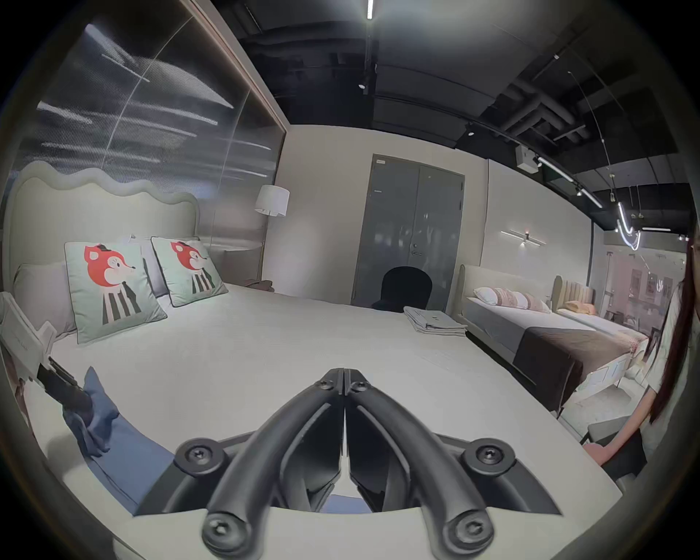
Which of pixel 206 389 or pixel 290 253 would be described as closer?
pixel 206 389

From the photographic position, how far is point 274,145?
2.433 m

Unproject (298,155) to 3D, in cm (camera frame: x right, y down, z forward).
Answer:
(-76.6, -188.0, 268.3)

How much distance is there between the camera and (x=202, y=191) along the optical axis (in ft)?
4.509

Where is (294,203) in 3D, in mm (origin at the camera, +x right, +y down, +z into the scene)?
(-798, -1112, 2781)

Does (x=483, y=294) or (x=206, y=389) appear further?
(x=483, y=294)

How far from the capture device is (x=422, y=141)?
2572 mm

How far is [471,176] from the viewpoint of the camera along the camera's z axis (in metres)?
2.615

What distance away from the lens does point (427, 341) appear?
0.880m

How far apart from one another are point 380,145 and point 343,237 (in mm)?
1500

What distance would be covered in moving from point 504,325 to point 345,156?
2936mm

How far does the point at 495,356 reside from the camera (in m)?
1.718

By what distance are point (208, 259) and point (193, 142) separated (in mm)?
1031

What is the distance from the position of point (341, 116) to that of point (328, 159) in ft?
2.704

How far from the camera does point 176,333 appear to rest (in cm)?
54.6

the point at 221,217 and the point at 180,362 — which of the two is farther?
the point at 221,217

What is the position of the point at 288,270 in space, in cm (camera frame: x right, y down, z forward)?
(-89.3, -15.5, 291.2)

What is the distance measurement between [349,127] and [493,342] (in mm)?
3428

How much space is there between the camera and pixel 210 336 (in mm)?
603

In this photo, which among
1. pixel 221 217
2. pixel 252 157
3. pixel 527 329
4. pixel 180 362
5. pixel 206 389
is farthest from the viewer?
pixel 252 157

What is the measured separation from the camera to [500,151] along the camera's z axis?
251.1 cm

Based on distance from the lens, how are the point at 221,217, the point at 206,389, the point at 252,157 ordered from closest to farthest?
1. the point at 206,389
2. the point at 221,217
3. the point at 252,157

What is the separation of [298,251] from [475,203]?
279.5cm
